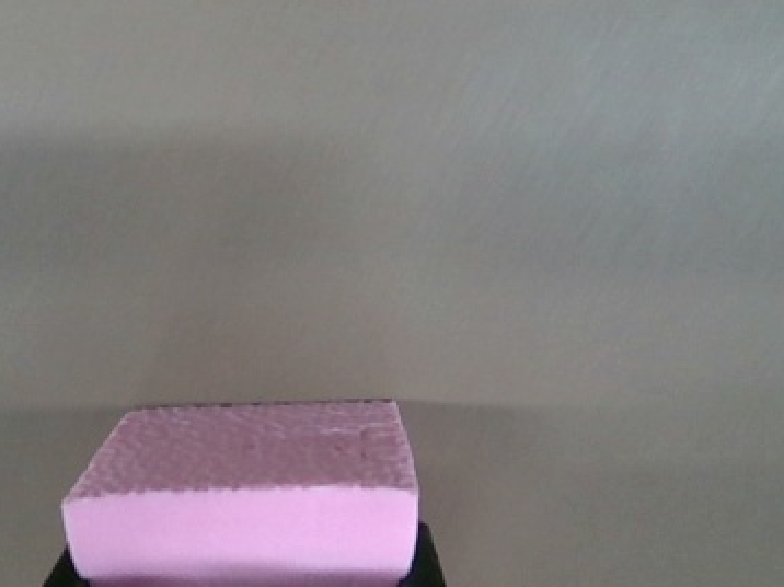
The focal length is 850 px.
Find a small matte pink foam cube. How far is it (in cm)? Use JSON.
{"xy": [202, 491], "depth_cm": 13.4}
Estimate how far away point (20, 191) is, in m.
0.185
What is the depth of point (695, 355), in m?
0.188
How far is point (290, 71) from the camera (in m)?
0.182
